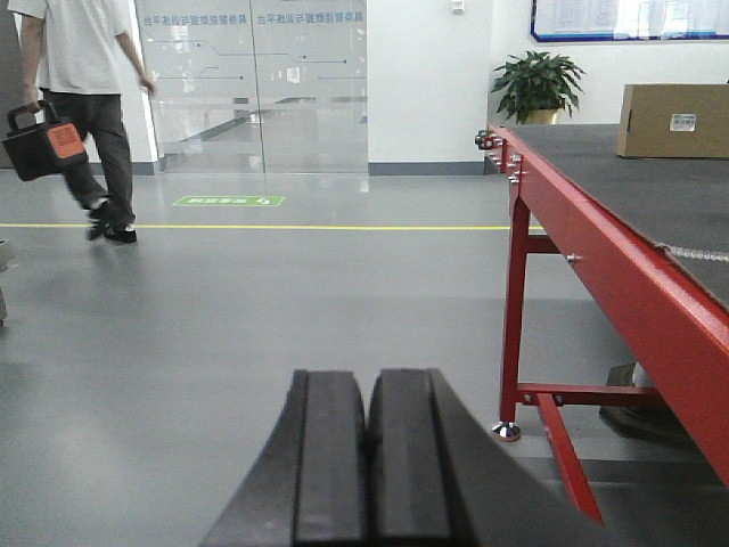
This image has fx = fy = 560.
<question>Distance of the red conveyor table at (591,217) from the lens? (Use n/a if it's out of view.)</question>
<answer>85 cm.</answer>
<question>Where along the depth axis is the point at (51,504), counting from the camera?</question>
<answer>133 cm.</answer>
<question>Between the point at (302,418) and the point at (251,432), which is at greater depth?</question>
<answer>The point at (251,432).</answer>
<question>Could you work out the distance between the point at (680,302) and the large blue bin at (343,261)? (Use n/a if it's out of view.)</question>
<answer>n/a</answer>
